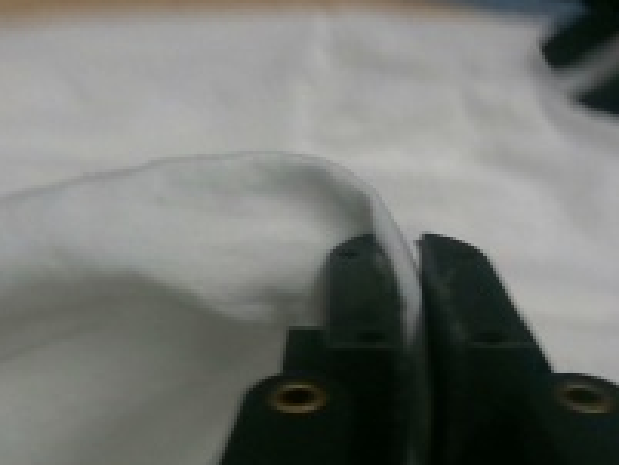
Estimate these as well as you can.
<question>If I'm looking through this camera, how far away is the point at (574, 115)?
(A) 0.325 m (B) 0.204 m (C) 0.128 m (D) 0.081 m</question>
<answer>(A)</answer>
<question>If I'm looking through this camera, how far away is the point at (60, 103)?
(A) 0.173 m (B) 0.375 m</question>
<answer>(B)</answer>
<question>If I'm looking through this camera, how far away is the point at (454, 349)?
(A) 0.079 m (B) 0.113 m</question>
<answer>(A)</answer>
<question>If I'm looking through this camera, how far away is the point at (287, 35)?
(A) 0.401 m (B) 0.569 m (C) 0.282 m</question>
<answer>(A)</answer>
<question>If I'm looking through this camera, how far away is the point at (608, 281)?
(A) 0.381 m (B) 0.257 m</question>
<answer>(B)</answer>
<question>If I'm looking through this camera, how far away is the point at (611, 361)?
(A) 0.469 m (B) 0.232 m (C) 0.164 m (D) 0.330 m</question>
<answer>(B)</answer>
